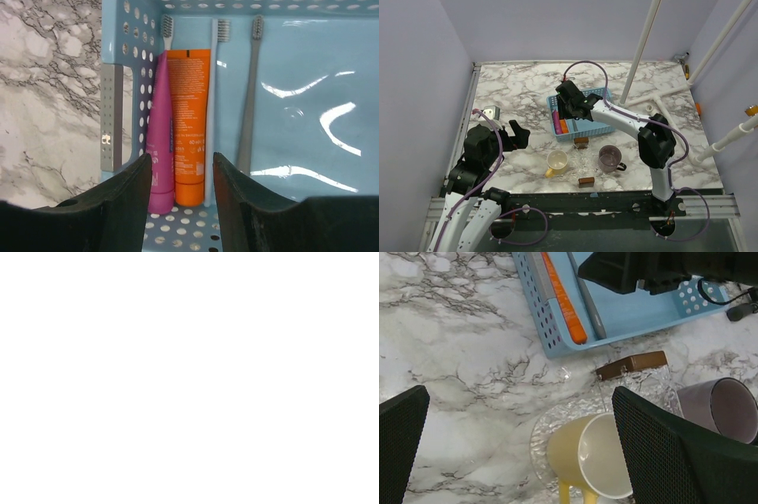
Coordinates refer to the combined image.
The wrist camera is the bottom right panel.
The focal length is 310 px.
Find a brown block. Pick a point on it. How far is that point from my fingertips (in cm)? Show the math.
Where the fingertips would meet: at (519, 393), depth ≈ 14.9 cm
Brown block: at (632, 366), depth ≈ 37.0 cm
Forward = object depth - fingertip depth = 37.0 - 14.9 = 22.1 cm
Right of the fingertips ≈ 12.5 cm
Down from the fingertips ≈ -0.4 cm
Distance = √(forward² + right² + down²) = √(22.1² + 12.5² + (-0.4)²) = 25.4 cm
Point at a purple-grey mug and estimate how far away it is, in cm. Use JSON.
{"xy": [720, 409], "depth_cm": 44.2}
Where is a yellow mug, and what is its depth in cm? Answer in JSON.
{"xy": [590, 465], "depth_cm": 37.8}
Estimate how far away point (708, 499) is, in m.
0.070
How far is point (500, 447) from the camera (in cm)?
36.5
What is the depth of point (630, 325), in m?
0.483
